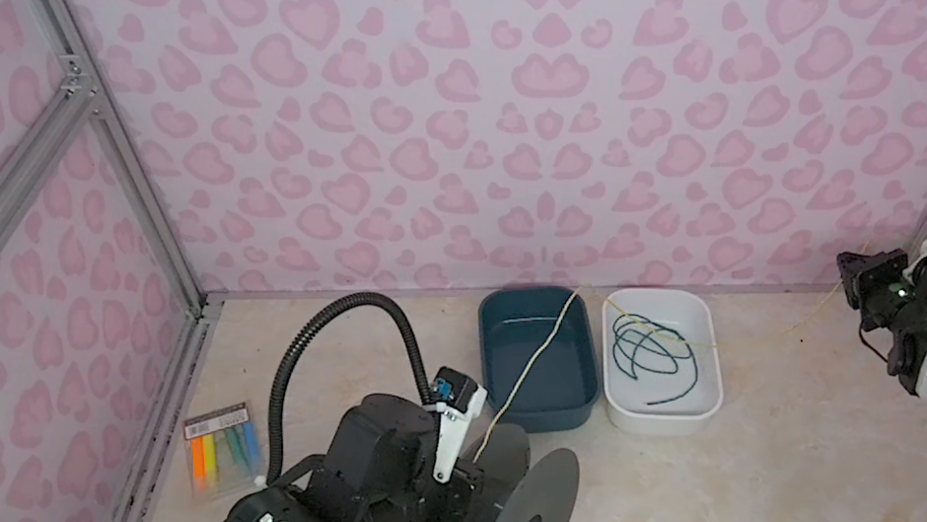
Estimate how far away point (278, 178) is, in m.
1.097
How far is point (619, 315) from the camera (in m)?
1.160
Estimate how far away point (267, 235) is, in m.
1.174
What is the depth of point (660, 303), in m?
1.135
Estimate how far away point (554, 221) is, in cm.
116.2
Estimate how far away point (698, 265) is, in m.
1.238
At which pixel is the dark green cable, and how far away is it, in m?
(691, 349), 1.150 m
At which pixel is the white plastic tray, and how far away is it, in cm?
(662, 366), 112.0 cm
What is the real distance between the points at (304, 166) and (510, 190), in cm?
30.6
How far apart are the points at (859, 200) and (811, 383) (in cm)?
29.1
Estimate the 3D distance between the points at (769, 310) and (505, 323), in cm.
44.4
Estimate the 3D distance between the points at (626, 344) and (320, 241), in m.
0.512
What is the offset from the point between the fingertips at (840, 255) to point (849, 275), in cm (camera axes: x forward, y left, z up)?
-8.8, 2.8, -3.8
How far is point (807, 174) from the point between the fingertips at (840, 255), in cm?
16.7
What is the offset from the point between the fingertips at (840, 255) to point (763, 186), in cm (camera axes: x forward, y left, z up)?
11.4, 6.5, 11.9
